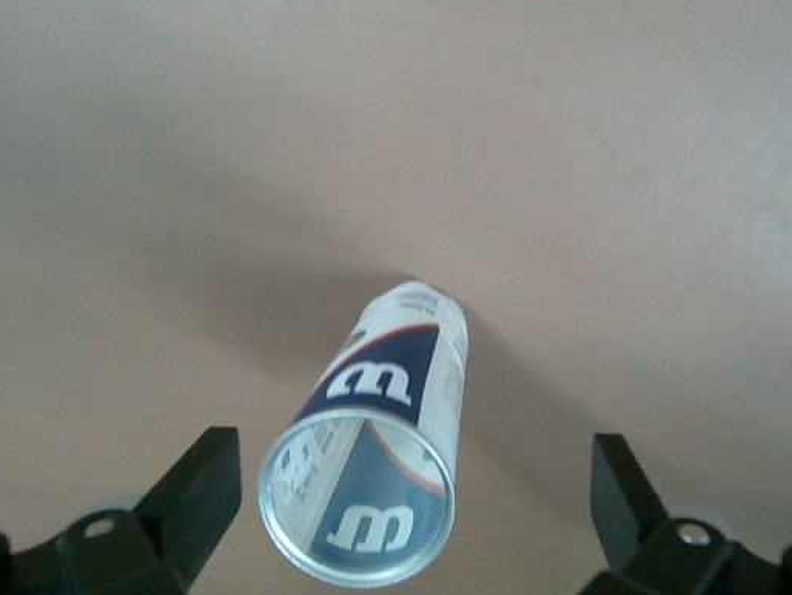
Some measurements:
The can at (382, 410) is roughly 74 mm across.
